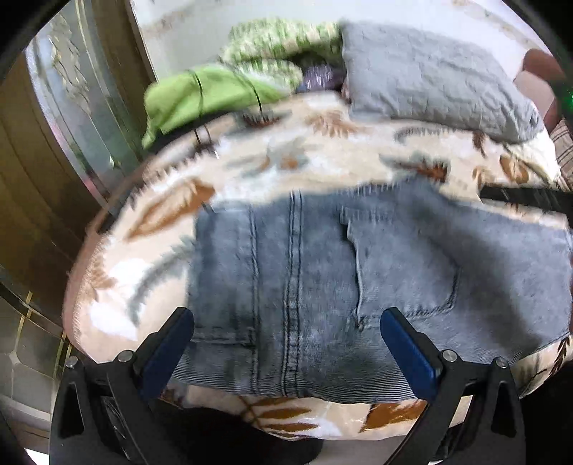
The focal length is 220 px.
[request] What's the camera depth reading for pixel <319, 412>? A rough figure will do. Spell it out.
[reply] one hundred forty-three millimetres
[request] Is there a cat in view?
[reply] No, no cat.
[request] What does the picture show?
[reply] A pair of blue jeans lies on a leaf-patterned cover, with a grey cloth item and green fabric behind and black gripper parts in front.
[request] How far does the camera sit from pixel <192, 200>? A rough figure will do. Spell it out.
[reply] three hundred three millimetres
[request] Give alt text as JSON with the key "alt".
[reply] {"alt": "Blue jeans spread on a leaf-patterned cover, seen past a black gripper"}
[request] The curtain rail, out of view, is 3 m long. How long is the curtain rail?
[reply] The curtain rail is 3 m long.
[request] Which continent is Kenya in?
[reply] Africa
